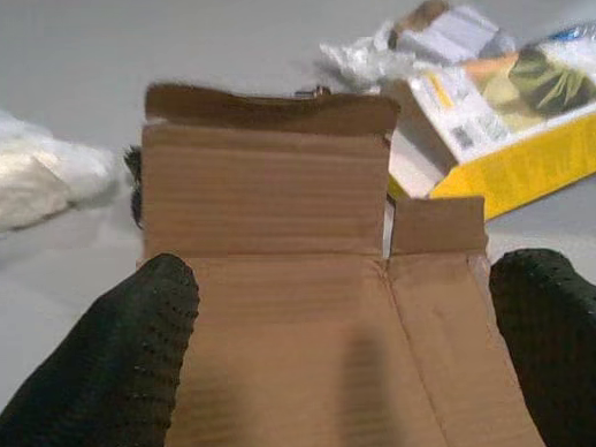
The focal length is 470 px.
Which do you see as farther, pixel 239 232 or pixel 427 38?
pixel 427 38

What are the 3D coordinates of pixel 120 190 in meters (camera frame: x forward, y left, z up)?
(0.255, 0.096, 0.017)

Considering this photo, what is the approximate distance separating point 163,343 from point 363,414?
0.102 meters

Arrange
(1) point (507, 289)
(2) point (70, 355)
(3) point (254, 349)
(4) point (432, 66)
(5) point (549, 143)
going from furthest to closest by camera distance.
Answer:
(4) point (432, 66) > (5) point (549, 143) > (3) point (254, 349) > (1) point (507, 289) > (2) point (70, 355)

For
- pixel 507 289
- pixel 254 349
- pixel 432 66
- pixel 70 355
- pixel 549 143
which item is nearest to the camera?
pixel 70 355

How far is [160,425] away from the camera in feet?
0.253

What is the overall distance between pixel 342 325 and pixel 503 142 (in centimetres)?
13.3

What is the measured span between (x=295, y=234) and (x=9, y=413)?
14.2 cm

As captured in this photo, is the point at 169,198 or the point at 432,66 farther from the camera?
the point at 432,66

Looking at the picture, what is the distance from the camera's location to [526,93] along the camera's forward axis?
25.3 cm

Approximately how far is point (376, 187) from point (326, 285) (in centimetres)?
4.6

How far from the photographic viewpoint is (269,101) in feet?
0.570

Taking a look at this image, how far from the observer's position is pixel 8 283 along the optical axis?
0.677 ft

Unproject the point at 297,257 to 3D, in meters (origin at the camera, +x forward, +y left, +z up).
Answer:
(0.196, 0.000, -0.014)

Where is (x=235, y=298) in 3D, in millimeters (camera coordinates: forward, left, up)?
(185, 25, -30)

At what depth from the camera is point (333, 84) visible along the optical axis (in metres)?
0.365

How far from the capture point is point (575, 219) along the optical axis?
260 mm

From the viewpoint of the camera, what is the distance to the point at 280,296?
18.7cm

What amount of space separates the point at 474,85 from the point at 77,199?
0.721 ft

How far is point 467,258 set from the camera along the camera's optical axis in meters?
0.209

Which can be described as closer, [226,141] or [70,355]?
[70,355]

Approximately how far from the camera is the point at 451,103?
0.260 m
